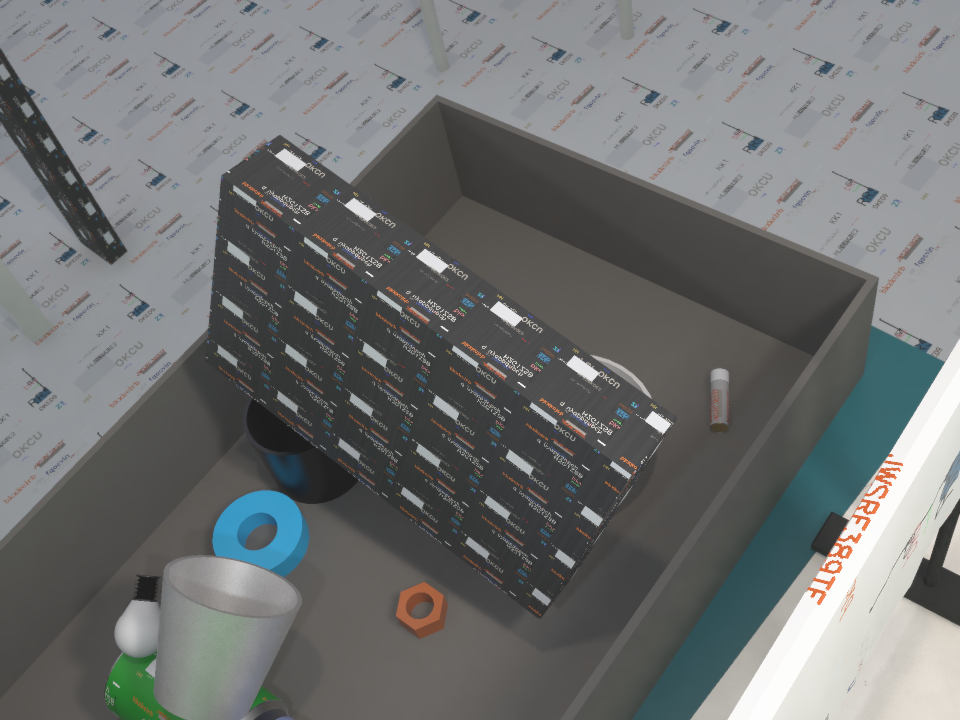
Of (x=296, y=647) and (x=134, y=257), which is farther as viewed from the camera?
(x=134, y=257)

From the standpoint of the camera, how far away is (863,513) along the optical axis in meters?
0.467

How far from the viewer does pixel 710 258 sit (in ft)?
3.074

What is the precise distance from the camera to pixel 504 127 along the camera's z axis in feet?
3.230

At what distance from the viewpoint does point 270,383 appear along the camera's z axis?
0.816 metres

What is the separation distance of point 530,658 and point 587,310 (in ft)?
1.001

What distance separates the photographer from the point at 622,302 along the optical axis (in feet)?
3.311

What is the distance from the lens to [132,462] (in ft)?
2.957

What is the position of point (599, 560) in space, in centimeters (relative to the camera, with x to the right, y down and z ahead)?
(8.7, 14.6, 87.9)

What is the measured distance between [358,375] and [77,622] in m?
0.348

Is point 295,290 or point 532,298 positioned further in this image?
point 532,298

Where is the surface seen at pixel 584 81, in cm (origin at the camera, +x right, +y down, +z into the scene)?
(20.6, -54.9, 237.9)

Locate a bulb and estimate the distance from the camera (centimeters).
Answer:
[140, 621], 79.4 centimeters

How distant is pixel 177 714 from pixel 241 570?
0.332ft

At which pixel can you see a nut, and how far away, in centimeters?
(413, 600), 87.5 centimeters

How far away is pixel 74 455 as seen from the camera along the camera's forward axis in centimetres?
206.2

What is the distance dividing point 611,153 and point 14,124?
3.456ft

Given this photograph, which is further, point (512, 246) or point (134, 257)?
point (134, 257)

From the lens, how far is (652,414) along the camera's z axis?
67.5cm
